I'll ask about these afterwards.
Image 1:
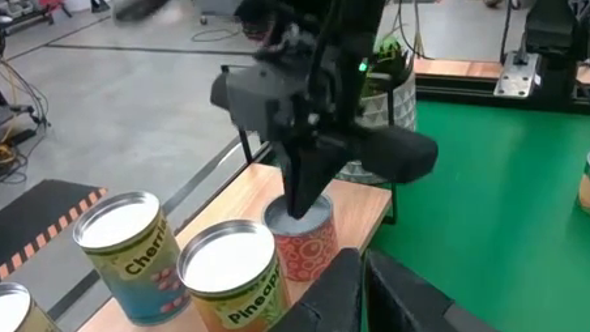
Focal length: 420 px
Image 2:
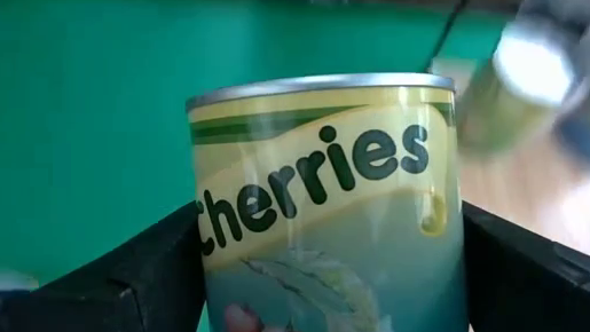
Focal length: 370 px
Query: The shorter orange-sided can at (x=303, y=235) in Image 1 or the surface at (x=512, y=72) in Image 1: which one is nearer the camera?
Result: shorter orange-sided can at (x=303, y=235) in Image 1
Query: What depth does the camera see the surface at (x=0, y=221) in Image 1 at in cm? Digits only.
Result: 226.7
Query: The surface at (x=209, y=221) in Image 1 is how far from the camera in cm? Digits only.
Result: 47.7
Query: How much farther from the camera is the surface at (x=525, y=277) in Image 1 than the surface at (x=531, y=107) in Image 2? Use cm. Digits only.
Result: 12.2
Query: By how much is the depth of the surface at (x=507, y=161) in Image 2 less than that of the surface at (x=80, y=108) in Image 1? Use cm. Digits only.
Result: 302.6
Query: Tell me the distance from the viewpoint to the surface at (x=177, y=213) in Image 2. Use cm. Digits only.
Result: 9.1
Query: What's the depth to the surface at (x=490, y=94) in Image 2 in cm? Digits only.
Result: 28.0
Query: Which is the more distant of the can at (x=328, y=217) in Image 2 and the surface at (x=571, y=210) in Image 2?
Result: surface at (x=571, y=210) in Image 2
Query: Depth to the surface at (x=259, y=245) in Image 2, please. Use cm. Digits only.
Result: 7.3
